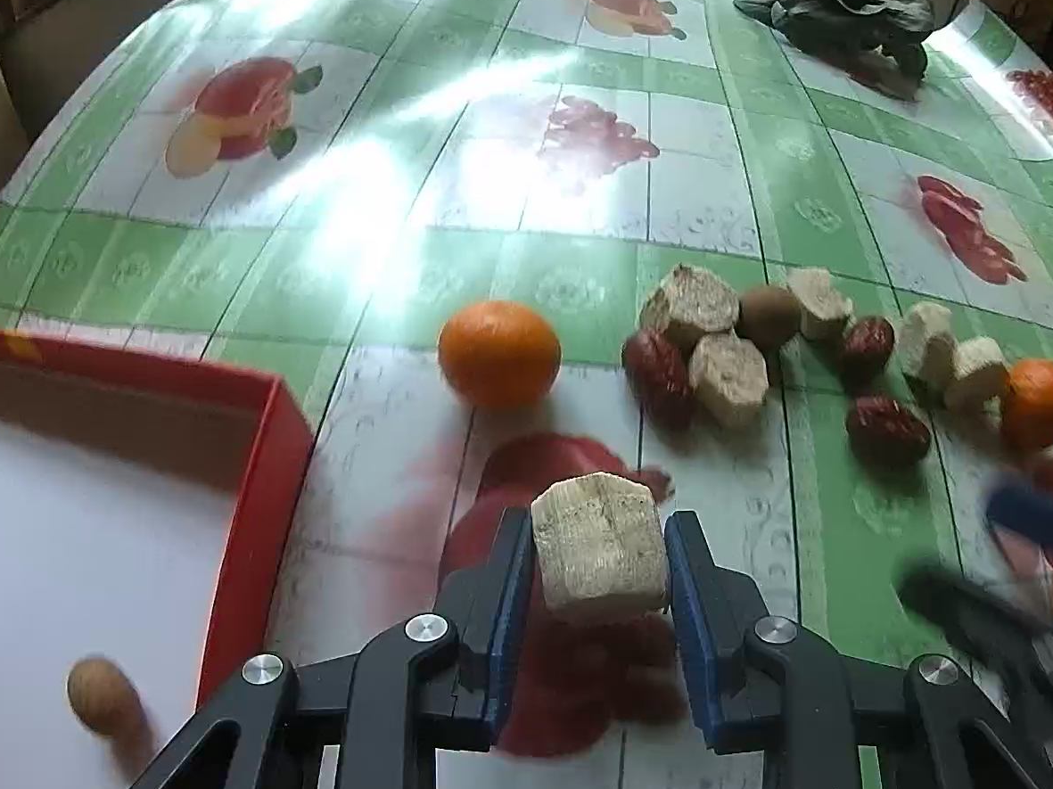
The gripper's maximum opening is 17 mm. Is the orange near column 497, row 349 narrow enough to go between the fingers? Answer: No.
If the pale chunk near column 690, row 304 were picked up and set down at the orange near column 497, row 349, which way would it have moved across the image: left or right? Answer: left
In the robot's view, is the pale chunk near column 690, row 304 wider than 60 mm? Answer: No.
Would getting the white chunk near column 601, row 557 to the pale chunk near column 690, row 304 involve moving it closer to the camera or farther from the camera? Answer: farther
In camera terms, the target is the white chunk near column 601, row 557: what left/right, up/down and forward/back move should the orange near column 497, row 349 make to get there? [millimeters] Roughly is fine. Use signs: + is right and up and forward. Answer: (27, -43, -38)
